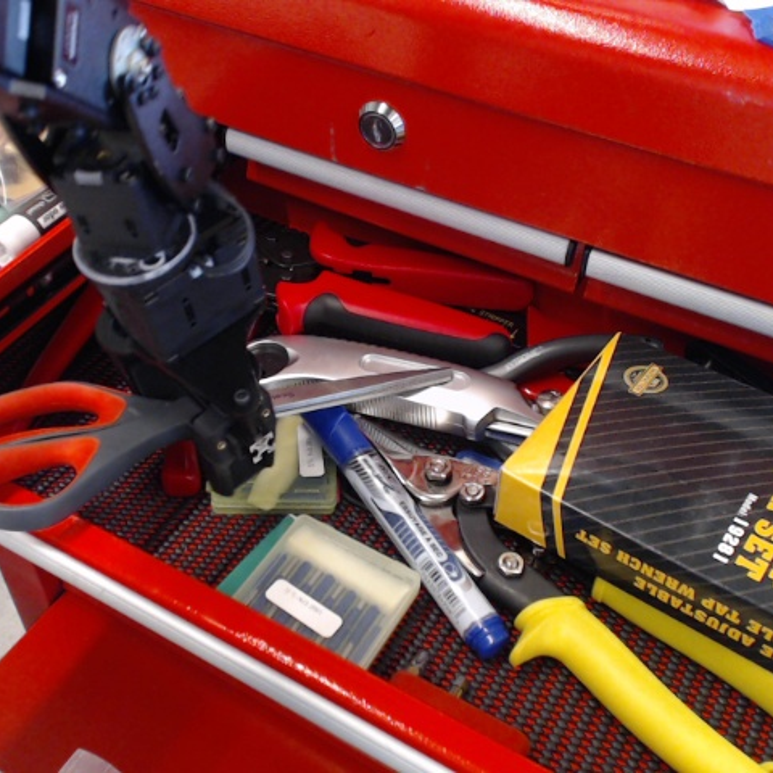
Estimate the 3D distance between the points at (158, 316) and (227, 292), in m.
0.03
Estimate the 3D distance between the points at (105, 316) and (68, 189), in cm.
9.4
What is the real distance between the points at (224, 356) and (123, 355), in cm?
6.1
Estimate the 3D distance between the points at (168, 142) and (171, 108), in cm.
2.0
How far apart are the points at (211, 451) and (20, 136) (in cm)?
12.3
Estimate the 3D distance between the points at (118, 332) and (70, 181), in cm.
9.8
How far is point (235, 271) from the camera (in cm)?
33.4
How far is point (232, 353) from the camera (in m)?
0.34
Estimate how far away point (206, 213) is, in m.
0.32
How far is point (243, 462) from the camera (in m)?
0.38
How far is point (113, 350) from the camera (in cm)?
38.1
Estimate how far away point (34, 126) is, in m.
0.28
